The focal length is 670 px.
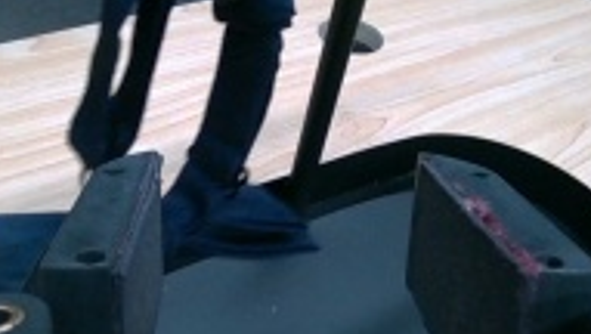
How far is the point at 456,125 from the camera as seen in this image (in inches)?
17.73

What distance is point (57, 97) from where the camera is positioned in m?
0.403

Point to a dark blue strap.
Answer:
(242, 81)

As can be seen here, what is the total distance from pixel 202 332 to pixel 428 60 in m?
0.291

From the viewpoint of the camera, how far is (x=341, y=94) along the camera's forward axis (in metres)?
0.455

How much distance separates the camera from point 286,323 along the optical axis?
311 millimetres

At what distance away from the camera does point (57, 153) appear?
367 mm

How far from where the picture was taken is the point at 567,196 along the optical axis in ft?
1.254

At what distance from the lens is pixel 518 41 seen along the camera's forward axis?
0.547 meters

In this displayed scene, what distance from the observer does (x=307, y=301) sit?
32.2 centimetres

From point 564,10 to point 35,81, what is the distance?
441 mm

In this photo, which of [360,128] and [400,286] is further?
[360,128]

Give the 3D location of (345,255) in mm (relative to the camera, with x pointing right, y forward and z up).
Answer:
(24, 348, -45)

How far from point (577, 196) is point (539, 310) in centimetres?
32.8

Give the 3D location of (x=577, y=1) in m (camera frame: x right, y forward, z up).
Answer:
(0.244, 0.616, 0.145)

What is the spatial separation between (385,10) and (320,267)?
11.05 inches

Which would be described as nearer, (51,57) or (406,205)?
(406,205)

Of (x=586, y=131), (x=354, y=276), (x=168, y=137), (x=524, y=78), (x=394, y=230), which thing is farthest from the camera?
(x=524, y=78)
